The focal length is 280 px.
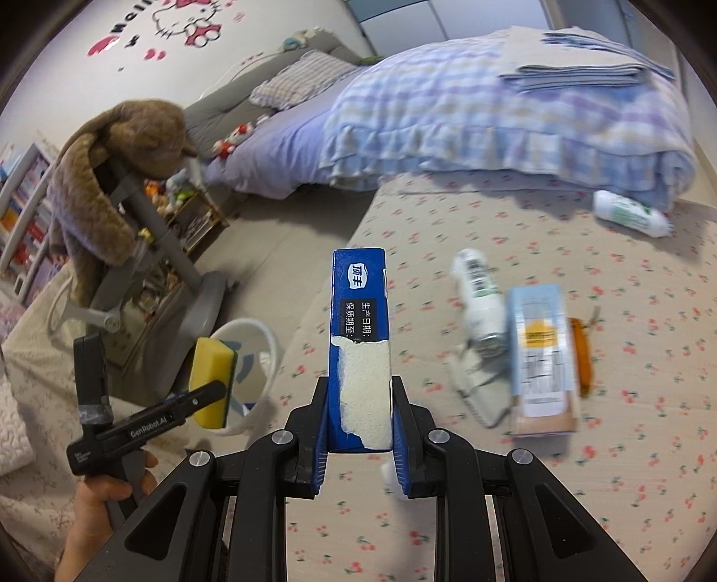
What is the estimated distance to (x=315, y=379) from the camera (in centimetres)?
29.3

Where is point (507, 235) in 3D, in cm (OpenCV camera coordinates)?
(17.3, -9.3, 28.4)

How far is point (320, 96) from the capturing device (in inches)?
42.31

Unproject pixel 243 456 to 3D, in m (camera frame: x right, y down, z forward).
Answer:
(-0.036, 0.043, 0.070)

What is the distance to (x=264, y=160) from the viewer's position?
893 mm

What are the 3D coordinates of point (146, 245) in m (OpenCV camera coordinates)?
(-0.768, -0.249, 0.747)

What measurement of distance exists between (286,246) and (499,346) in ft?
3.359

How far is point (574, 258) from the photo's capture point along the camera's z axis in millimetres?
231

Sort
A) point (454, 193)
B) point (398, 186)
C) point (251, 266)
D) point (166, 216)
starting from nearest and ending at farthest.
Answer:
point (454, 193) < point (398, 186) < point (251, 266) < point (166, 216)

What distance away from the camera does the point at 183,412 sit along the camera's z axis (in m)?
0.180

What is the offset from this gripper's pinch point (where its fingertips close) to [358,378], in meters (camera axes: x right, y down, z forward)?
(-0.002, -0.012, -0.025)

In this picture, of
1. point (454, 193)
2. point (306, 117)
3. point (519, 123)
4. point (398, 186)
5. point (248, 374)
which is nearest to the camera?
point (519, 123)

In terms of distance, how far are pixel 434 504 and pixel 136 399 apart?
5.030 ft

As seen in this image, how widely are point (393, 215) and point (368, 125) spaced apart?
19.7cm

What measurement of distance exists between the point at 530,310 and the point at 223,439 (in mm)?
830

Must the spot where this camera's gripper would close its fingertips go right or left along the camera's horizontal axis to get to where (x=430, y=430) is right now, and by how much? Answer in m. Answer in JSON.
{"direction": "right", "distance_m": 0.021}

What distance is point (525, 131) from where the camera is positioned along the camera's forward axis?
23.4 cm

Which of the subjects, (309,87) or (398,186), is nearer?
(398,186)

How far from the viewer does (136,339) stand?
1309 millimetres

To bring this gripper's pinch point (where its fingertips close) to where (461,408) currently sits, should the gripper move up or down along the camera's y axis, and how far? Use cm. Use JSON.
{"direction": "down", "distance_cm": 4.3}

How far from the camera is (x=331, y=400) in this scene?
0.102 m

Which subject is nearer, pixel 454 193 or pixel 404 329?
pixel 404 329

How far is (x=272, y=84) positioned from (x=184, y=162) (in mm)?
737

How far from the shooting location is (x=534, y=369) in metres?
0.166

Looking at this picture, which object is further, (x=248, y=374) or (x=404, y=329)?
(x=248, y=374)

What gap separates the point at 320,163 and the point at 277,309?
0.505 metres

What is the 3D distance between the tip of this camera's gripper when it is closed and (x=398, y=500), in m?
0.138
